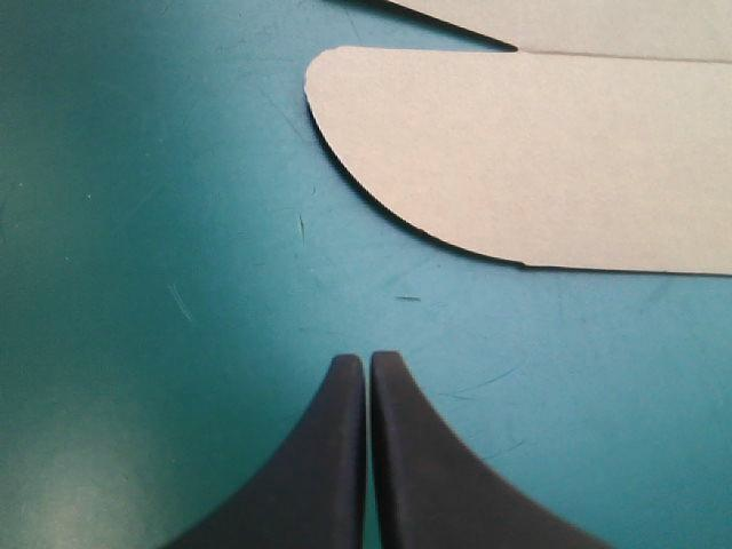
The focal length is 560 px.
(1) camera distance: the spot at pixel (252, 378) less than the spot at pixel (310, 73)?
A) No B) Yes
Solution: B
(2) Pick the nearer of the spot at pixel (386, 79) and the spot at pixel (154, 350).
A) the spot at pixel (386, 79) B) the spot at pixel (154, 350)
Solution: B
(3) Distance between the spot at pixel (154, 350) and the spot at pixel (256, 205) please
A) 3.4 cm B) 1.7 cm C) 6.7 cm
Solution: C
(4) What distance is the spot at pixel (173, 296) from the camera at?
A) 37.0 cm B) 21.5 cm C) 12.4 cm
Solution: B
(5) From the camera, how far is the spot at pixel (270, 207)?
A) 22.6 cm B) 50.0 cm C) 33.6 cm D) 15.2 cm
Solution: A
